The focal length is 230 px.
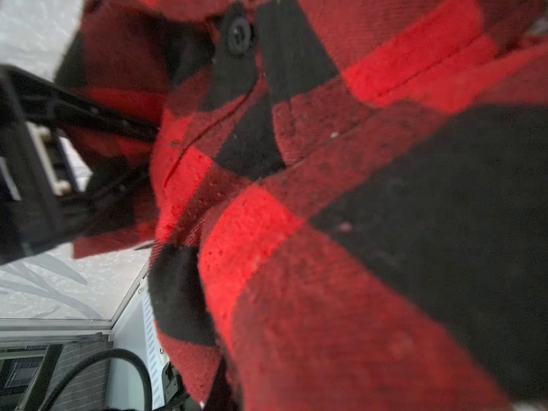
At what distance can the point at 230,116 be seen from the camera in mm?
88

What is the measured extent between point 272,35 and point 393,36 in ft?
0.117

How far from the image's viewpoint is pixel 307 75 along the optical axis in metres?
0.072

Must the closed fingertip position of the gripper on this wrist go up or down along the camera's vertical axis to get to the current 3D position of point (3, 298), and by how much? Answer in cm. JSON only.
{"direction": "down", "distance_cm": 10.6}

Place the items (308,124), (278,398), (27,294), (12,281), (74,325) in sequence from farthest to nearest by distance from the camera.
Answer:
(74,325), (27,294), (12,281), (308,124), (278,398)

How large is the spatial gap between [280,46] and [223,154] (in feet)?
0.127

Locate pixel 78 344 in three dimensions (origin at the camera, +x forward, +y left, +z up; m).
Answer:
(0.437, 0.405, -0.270)

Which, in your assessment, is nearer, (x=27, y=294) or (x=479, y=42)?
(x=479, y=42)

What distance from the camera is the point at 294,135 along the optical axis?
0.074m

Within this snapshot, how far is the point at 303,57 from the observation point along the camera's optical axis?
0.072 metres

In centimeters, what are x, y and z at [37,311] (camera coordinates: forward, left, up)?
(41.2, 47.1, -19.7)

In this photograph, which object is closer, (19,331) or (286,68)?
(286,68)

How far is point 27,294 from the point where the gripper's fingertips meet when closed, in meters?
0.545

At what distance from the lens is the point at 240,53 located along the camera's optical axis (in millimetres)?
85

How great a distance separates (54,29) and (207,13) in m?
0.293

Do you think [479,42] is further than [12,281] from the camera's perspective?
No

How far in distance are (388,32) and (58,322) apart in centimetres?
66.6

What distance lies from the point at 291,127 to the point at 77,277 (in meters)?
0.542

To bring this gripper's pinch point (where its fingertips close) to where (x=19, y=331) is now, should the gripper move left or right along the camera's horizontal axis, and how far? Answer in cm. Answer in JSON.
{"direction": "left", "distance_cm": 47.3}

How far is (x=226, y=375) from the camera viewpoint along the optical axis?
0.066 m

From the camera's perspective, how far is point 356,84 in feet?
0.225

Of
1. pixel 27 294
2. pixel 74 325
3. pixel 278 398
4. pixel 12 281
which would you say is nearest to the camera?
pixel 278 398

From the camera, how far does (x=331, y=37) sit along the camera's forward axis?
70 mm

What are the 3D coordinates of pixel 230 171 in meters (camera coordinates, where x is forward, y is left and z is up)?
(0.088, 0.017, 0.012)

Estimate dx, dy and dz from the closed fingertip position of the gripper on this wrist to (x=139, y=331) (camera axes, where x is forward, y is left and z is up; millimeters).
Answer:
(308, 238, -166)

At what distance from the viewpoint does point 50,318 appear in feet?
1.422
